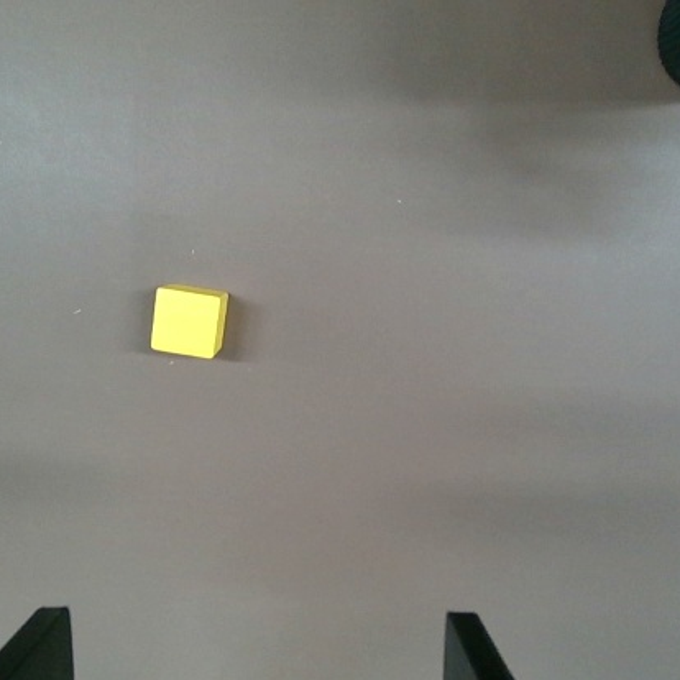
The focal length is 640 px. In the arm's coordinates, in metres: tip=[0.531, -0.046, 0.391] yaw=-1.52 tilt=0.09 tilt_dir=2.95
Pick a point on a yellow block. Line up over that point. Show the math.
Yellow block: at (191, 312)
Where the gripper would land: (299, 372)
Error right in the image ≈ -0.081 m
Error up in the image ≈ 0.056 m
Image right, in the arm's axes = (cos(yaw), sin(yaw)) = (cos(-1.52), sin(-1.52)) = (0.051, -0.999)
Image up, in the arm's axes = (-sin(yaw), cos(yaw)) = (0.999, 0.051)
Move = error right * image right + error up * image up = -0.081 * (0.051, -0.999) + 0.056 * (0.999, 0.051) = (0.052, 0.084) m
Target = tip + move = (0.531, -0.046) + (0.052, 0.084) = (0.583, 0.038) m
Length of the move = sqrt(0.052^2 + 0.084^2) = 0.099 m
Lined up before moving (within 0.02 m)? 0.099 >= 0.02, so no
